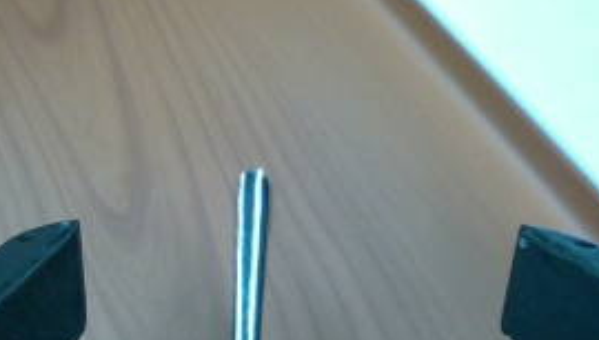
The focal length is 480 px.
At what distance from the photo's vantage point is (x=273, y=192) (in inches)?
6.49

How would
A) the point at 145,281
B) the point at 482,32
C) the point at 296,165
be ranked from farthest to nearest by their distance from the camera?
the point at 482,32 > the point at 296,165 > the point at 145,281

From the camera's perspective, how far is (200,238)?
153mm

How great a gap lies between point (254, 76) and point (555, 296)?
0.450 feet

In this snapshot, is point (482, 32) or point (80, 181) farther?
point (482, 32)

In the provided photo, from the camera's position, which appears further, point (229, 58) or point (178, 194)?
point (229, 58)

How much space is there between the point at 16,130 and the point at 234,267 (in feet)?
0.321

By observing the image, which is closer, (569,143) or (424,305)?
(424,305)

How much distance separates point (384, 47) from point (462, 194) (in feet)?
0.233

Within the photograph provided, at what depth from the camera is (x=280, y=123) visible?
181 mm

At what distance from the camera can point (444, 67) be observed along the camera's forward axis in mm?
202

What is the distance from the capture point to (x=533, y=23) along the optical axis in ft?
0.747

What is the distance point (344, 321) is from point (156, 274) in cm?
5.9

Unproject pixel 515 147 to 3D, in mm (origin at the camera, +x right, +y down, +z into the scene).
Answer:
(77, -7, 183)

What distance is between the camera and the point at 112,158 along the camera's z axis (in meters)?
0.166

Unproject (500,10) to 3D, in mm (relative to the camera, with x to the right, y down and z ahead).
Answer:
(88, -70, 231)

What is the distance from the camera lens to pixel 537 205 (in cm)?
17.2

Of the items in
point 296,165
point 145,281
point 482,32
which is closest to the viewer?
point 145,281

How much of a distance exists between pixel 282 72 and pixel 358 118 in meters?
0.036

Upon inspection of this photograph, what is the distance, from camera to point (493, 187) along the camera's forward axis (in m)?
0.174

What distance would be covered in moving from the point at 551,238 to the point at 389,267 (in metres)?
0.071

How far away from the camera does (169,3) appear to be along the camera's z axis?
21.2cm

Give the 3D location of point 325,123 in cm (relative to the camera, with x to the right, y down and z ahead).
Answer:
(0.9, -1.7, 18.3)
